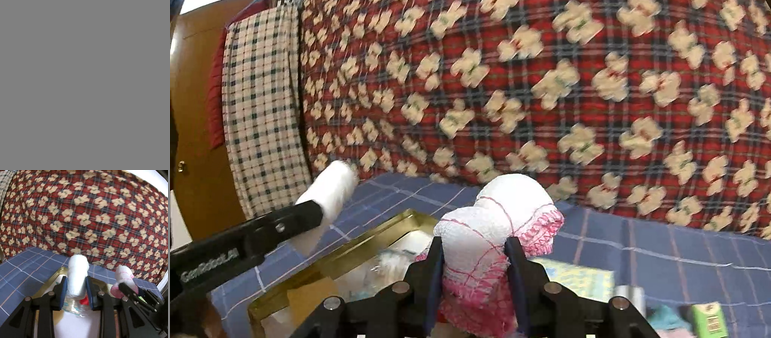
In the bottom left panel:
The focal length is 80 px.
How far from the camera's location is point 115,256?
476 mm

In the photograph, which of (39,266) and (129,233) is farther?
(129,233)

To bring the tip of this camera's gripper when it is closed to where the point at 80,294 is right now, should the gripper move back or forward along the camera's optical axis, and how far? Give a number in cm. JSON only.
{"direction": "back", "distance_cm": 3.0}

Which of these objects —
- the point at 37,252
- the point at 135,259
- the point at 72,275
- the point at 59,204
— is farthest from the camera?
the point at 135,259

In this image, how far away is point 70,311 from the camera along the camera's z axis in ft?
0.545

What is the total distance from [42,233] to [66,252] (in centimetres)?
20.8

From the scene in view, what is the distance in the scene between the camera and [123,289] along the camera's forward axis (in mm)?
141

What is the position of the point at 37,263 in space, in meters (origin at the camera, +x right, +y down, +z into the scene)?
(-0.233, 0.044, 0.349)

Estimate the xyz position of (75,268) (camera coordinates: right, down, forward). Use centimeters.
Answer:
(-1.4, 2.3, 12.4)

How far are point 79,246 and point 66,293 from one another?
0.374 meters

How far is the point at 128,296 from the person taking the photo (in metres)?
0.125

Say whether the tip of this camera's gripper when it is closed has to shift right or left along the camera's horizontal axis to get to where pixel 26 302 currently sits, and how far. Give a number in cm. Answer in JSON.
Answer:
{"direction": "left", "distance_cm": 4.2}

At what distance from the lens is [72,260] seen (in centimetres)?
14.0

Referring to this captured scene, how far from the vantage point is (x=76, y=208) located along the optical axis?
37.5cm

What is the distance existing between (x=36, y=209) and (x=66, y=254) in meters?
0.366

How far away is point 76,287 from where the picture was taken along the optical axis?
0.102m

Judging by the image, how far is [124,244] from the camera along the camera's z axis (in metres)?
0.437

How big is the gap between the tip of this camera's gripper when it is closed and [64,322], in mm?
142

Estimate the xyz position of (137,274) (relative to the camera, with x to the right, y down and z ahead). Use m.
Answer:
(0.449, 0.162, 0.525)

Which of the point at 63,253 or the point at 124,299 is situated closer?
the point at 124,299

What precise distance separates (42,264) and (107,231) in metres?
0.384

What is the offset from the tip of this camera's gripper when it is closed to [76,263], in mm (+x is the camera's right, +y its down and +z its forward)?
(1, -27, 5)

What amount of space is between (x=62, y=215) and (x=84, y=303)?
424 millimetres

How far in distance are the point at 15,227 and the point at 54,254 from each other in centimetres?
43.8

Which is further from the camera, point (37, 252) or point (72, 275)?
point (37, 252)

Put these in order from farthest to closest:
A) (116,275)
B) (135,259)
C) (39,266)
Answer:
(135,259)
(39,266)
(116,275)

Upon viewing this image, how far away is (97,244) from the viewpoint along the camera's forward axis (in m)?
0.449
